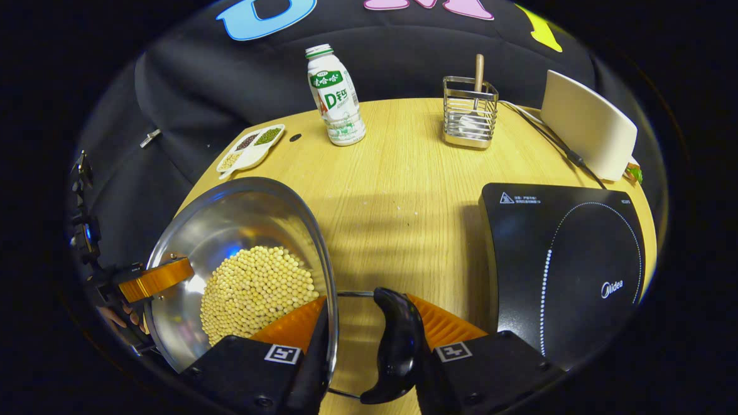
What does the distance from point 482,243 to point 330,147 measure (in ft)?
0.936

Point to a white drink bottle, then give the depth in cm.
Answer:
[335,99], 25.3 cm

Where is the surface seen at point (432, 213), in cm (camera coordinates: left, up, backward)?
(-6.9, -0.8, -21.4)

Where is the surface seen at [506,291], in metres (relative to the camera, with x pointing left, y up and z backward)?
(-0.093, -0.063, -0.101)

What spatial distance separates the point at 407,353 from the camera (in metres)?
0.068

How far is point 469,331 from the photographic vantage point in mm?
74

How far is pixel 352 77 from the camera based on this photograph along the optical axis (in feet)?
1.543

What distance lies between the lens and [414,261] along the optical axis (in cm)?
18.3

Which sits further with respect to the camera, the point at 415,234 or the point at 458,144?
the point at 458,144

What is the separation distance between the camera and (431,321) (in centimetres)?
9.1

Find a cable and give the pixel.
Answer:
[559, 144]

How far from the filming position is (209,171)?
400mm

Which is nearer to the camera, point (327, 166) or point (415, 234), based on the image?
point (415, 234)

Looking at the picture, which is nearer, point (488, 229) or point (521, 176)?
point (488, 229)

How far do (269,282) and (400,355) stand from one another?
0.157 meters

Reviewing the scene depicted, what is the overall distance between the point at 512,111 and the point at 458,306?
498mm

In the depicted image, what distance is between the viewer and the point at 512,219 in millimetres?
131

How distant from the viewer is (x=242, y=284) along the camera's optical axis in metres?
0.174

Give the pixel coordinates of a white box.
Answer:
(588, 127)

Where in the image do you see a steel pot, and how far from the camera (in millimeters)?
(238, 218), 195 millimeters

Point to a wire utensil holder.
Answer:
(470, 114)

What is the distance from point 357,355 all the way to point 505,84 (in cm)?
78.9

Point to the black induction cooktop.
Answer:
[565, 262]
